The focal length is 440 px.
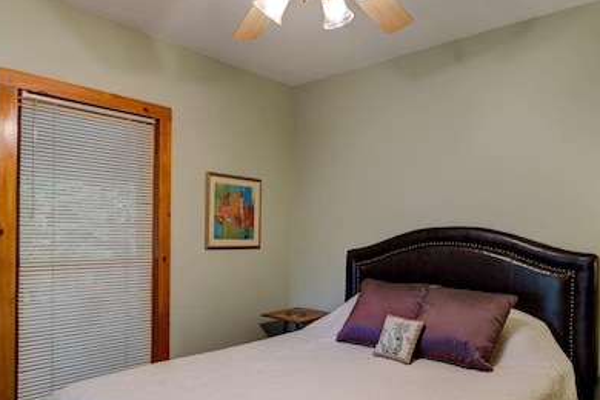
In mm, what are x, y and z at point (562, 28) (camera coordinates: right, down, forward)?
(1521, -979, 2667)

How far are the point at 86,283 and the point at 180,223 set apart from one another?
74 cm

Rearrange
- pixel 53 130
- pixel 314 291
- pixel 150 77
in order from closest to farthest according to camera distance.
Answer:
pixel 53 130 < pixel 150 77 < pixel 314 291

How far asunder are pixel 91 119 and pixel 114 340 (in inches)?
54.4

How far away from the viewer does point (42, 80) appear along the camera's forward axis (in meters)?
2.54

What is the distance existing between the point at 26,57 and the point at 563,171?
10.1ft

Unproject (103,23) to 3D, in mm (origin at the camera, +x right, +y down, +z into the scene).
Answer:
(-1197, -1054, 2845)

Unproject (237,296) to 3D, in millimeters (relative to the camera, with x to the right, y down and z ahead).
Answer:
(-502, 781, 3473)

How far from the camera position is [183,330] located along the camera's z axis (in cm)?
308

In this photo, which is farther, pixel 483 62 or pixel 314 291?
pixel 314 291

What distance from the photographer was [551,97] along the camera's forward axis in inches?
105

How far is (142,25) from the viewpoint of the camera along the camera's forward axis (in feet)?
9.70

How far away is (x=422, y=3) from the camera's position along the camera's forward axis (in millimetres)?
2637

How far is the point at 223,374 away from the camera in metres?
1.97

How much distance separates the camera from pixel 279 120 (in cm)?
397

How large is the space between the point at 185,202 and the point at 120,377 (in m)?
1.50

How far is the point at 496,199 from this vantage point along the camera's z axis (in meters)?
2.81

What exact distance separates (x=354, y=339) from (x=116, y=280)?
1546 millimetres

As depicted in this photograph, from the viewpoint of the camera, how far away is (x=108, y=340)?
2712 mm

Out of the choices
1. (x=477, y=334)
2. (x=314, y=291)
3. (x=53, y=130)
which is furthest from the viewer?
(x=314, y=291)

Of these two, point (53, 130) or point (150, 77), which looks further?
point (150, 77)

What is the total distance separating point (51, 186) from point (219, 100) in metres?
1.40

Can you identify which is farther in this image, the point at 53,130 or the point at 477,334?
the point at 53,130
